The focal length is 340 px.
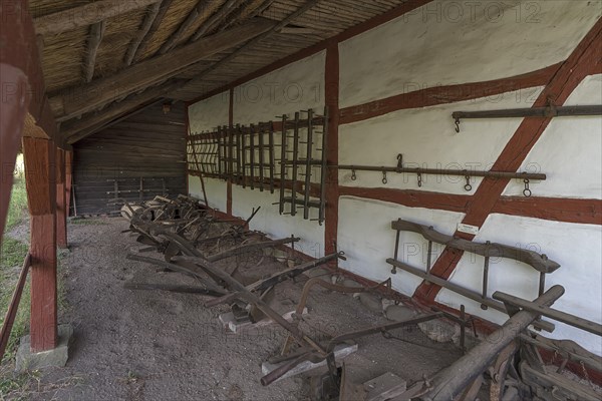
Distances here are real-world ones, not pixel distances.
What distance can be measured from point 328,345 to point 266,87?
4220 millimetres

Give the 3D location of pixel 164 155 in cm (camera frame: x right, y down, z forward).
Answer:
(-355, -116, 888)

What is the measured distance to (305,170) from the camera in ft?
14.7

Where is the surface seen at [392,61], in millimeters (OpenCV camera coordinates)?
(885, -1339, 3307)

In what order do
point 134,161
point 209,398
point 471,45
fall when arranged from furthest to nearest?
point 134,161
point 471,45
point 209,398

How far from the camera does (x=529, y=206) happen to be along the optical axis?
234 cm

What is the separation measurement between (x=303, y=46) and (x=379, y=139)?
178 cm

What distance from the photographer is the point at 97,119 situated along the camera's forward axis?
4.32m

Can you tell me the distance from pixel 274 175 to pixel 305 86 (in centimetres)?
140

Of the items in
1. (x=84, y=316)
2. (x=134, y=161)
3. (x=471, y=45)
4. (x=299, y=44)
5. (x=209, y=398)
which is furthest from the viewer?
(x=134, y=161)

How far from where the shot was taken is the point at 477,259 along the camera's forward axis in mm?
2674

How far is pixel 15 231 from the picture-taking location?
6395 mm

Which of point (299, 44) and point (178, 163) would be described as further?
point (178, 163)

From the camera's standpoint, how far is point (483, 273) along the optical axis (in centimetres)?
261

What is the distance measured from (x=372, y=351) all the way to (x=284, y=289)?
1.48 meters

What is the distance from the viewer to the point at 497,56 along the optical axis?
2506mm

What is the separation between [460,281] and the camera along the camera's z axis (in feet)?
9.18

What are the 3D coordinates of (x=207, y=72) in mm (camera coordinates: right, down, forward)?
(-1387, -1892, 5074)

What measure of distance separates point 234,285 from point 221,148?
15.7ft

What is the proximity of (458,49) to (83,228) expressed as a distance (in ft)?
23.7

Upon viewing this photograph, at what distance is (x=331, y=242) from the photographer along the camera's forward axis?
4.16m

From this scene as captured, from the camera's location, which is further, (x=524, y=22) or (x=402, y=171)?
(x=402, y=171)

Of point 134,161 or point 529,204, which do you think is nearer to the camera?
point 529,204
